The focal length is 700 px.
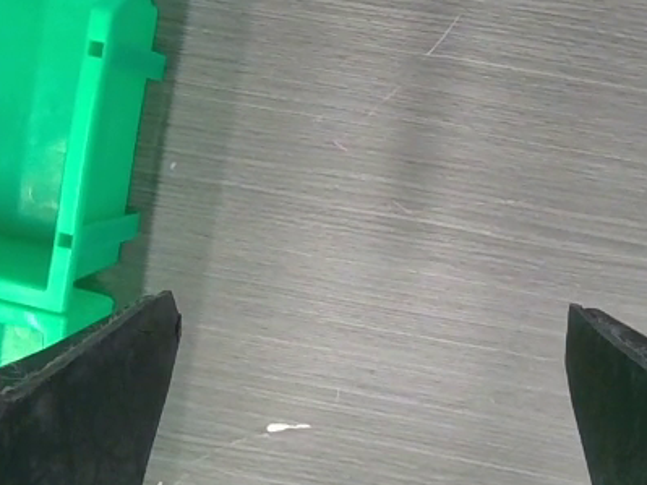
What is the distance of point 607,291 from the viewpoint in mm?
380

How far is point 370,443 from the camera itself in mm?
412

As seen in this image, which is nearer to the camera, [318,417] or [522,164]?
[522,164]

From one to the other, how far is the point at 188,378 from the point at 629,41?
0.313 m

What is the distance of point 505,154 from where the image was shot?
377 millimetres

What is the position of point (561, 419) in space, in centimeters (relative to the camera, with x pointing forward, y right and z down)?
(39.3, 13.7, 10.2)

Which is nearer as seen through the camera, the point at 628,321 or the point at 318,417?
the point at 628,321

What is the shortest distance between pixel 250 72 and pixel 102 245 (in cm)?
12.2

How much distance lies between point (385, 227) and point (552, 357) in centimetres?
12.0

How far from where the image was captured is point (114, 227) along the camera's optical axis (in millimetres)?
381

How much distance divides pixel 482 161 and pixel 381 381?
139 millimetres

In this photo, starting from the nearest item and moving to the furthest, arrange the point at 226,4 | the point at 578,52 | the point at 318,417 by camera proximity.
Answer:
the point at 578,52 → the point at 226,4 → the point at 318,417

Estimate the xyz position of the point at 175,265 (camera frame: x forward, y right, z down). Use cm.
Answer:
(41.4, -8.4, 1.3)

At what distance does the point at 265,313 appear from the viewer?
410mm

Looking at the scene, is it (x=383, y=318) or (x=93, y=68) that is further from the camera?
(x=383, y=318)

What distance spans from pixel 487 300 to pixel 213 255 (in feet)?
0.520

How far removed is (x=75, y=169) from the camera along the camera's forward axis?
1.082 feet

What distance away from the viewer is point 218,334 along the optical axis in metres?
0.416

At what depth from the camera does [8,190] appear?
1.375 feet

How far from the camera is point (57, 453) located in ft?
0.326

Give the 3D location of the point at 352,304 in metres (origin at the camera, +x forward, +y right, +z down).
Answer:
(0.402, 0.017, 0.035)

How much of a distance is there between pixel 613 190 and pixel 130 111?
264mm

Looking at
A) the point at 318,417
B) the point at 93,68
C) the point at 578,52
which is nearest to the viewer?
the point at 93,68
